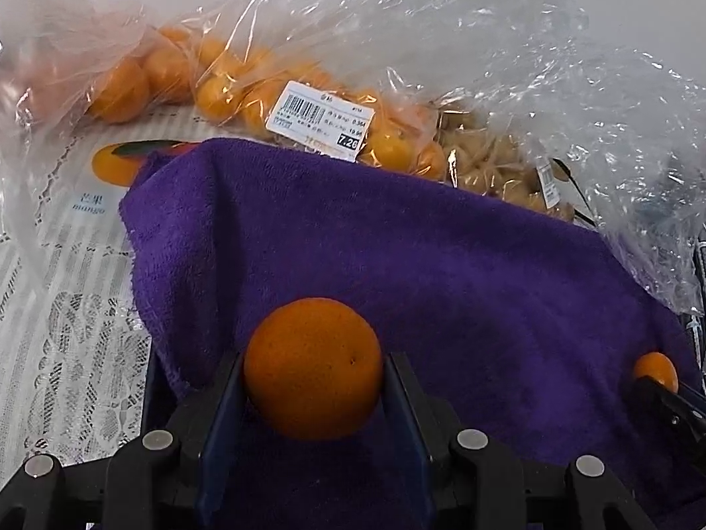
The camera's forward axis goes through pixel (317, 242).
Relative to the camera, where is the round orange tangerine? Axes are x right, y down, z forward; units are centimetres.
(0.0, 3.0, 10.5)

